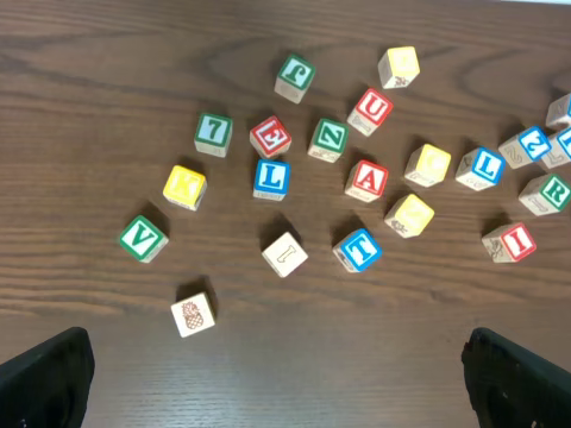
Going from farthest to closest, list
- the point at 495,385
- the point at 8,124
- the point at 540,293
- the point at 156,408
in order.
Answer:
the point at 540,293
the point at 8,124
the point at 156,408
the point at 495,385

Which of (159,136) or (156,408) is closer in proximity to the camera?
(156,408)

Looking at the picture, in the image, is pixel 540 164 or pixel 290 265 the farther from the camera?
pixel 540 164

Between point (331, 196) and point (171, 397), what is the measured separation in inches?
9.53

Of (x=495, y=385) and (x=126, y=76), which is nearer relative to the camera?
(x=495, y=385)

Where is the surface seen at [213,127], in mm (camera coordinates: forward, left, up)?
(360, 68, 81)

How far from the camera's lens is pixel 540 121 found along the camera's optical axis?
0.444 metres

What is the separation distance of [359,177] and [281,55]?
0.530 ft

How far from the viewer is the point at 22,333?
13.25 inches

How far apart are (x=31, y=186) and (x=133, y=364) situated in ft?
0.637

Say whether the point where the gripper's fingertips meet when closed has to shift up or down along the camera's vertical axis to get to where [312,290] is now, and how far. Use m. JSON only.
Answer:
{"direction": "down", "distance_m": 0.041}

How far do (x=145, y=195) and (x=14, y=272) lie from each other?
0.446 feet

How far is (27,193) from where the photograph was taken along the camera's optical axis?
1.173ft

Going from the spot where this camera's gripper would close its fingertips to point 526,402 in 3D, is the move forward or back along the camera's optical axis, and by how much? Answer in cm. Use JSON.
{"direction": "back", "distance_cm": 2.0}

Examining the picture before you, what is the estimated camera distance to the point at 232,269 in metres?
0.371

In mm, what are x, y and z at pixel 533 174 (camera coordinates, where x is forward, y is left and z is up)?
(431, -274, 44)

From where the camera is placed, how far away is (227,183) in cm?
38.4

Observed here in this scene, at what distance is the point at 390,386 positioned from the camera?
0.373m

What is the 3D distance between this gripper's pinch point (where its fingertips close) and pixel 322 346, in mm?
293

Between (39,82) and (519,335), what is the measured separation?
1.801 feet

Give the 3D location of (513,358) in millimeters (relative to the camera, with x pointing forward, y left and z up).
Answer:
(79, -46, -29)

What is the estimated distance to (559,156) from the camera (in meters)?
0.415

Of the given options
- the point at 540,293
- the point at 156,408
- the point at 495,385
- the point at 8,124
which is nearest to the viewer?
the point at 495,385

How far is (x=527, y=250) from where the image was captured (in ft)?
1.255

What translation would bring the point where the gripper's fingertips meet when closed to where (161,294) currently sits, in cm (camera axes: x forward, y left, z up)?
(26.3, 11.3, -4.1)

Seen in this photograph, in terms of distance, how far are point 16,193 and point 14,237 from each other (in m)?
0.042

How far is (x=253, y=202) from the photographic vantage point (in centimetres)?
38.5
